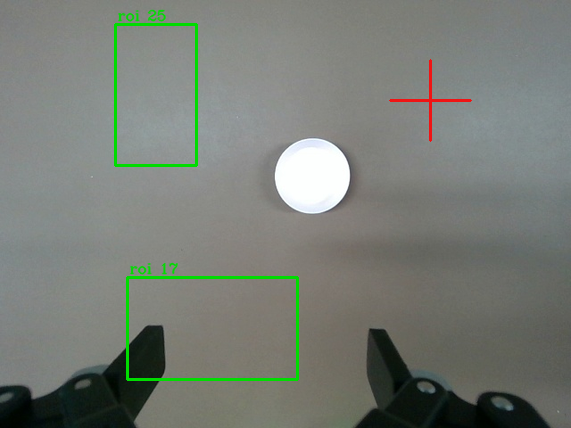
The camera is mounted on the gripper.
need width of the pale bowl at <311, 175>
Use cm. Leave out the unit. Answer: 13
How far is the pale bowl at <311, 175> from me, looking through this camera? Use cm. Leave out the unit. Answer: 59
